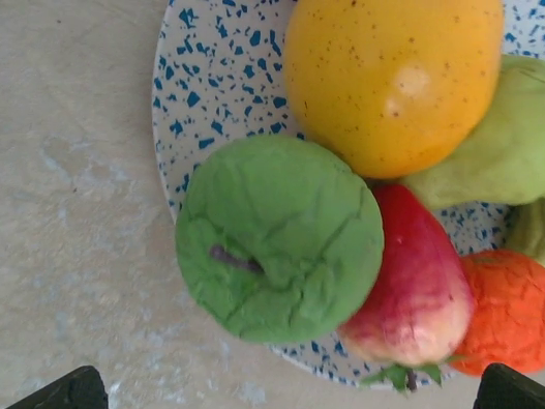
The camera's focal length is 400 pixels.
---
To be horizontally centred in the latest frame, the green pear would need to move left.
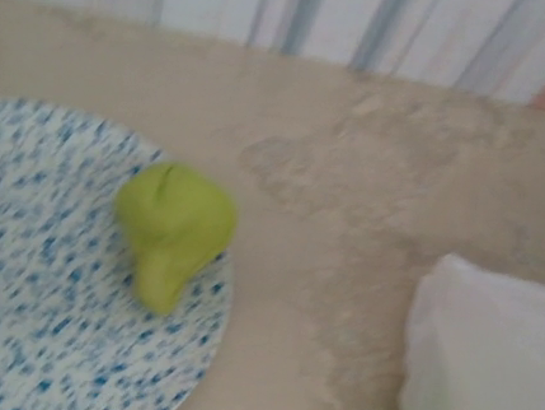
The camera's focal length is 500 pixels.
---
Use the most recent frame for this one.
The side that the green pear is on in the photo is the left.
